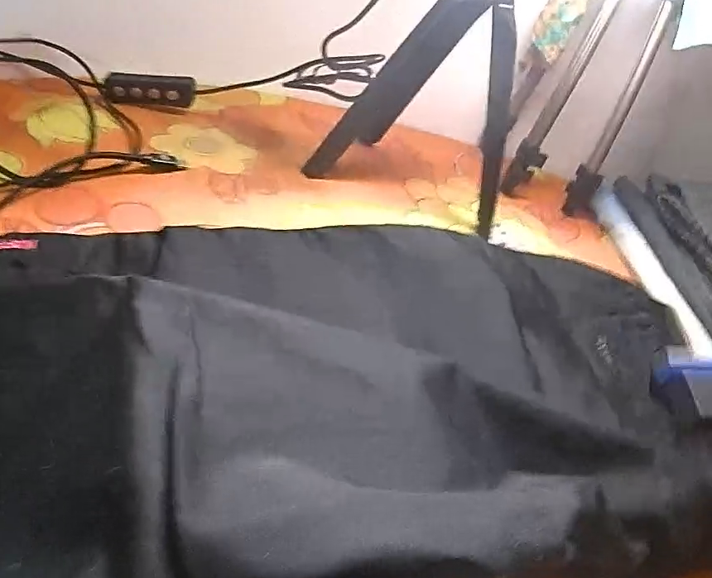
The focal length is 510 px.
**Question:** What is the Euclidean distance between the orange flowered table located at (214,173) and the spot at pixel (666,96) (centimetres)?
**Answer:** The distance is about 51.8 centimetres.

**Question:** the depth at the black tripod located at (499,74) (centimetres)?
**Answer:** About 27.0 centimetres.

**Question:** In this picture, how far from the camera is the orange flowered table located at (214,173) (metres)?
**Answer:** It's 0.279 metres away.

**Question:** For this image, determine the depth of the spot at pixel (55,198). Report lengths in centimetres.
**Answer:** Roughly 22.1 centimetres.

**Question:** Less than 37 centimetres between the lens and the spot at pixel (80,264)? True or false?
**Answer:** True.

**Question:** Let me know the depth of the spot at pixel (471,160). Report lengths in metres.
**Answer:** It's about 0.436 metres away.

